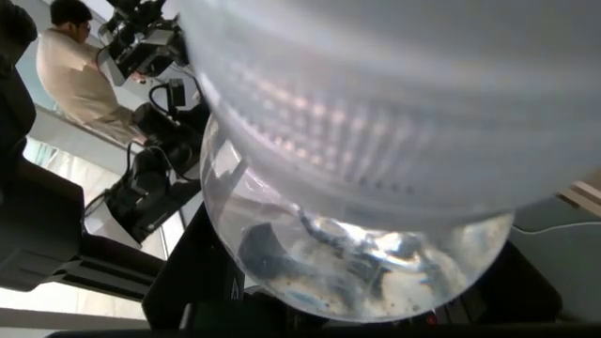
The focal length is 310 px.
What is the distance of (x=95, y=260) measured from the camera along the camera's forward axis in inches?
10.21

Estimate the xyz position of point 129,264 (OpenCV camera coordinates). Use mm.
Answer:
(-158, 92, 282)

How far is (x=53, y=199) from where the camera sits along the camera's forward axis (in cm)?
22.2

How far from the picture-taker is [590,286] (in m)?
0.878

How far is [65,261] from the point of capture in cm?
23.8

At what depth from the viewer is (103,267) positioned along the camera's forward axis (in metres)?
0.265

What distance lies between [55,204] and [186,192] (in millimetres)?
376

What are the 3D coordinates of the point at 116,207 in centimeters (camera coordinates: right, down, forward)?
(-36.1, 8.2, 60.4)

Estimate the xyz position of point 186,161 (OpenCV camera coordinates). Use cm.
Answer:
(-21.2, -0.8, 57.8)

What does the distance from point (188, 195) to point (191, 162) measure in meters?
0.068

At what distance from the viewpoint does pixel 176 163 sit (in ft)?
1.874

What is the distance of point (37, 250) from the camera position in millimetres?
222

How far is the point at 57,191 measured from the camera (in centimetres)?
22.6

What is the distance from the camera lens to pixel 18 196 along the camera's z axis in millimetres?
205
